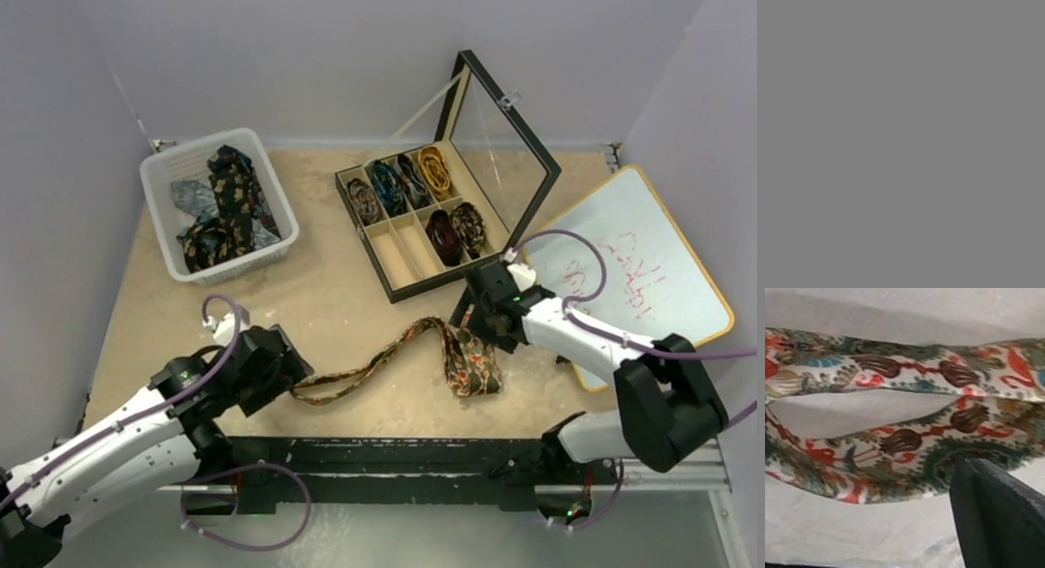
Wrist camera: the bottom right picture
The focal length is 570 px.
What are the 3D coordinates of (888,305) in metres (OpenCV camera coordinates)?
(-0.007, -0.045, 0.211)

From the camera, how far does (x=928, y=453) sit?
229 millimetres

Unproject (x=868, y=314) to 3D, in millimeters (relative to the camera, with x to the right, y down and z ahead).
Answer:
(-14, -42, 207)

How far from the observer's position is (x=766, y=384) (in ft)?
0.531

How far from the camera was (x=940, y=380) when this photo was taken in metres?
0.198

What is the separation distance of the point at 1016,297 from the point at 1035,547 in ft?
0.501

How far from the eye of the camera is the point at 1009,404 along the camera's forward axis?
24.8cm

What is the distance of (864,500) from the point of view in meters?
0.199

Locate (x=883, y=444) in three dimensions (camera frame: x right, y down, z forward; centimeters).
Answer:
(-1.0, 0.6, 23.0)

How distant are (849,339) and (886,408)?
0.042 m

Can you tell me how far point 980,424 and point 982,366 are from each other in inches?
1.28

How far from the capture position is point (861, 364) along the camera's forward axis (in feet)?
0.598

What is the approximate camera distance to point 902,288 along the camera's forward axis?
8.27 inches

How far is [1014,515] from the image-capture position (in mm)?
124

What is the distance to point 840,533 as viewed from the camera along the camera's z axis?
258 mm
